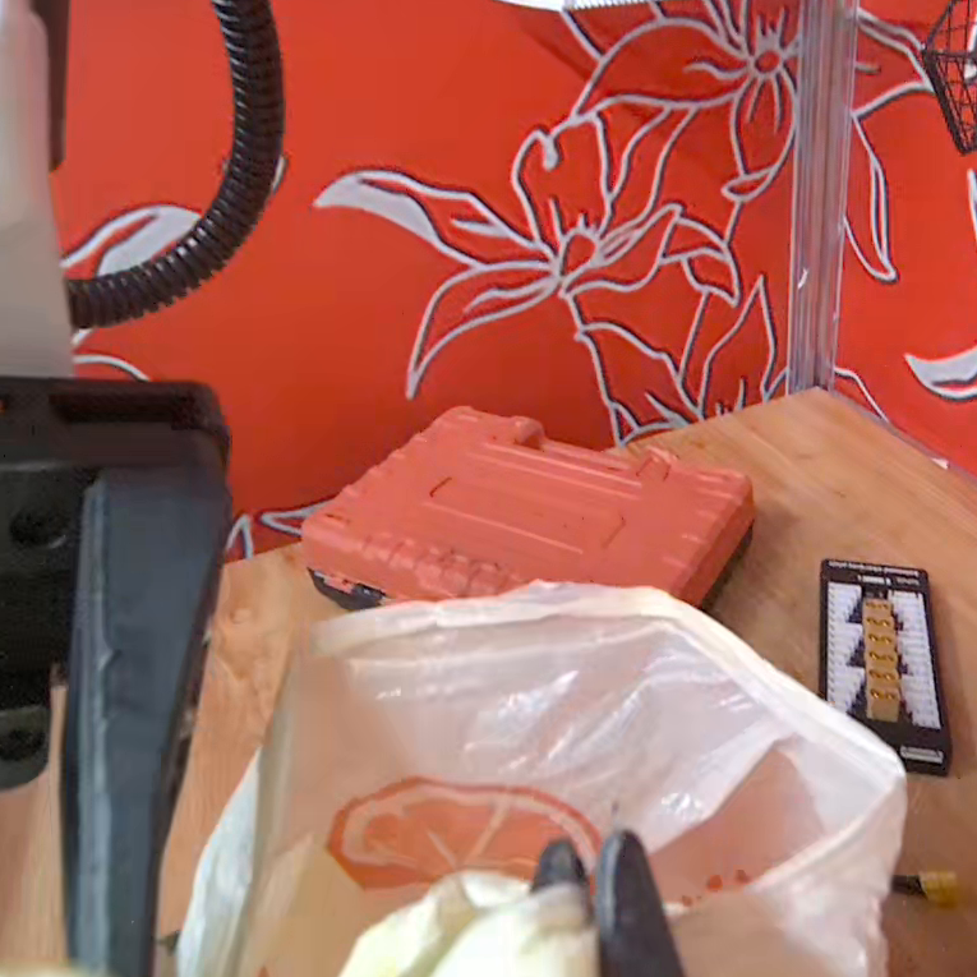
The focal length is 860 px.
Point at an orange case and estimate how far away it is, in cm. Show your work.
Location: (488, 507)
Endpoints: (332, 501), (754, 507)
Apparent size = √((754 - 332)² + (507 - 501)²) = 422 px
True size ≈ 29.5 cm
Distance from the camera = focal length × true size / apparent size = 860 × 29.5 / 422 = 60.1 cm
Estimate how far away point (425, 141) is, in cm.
65.6
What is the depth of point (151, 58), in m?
0.562
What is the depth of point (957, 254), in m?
0.690
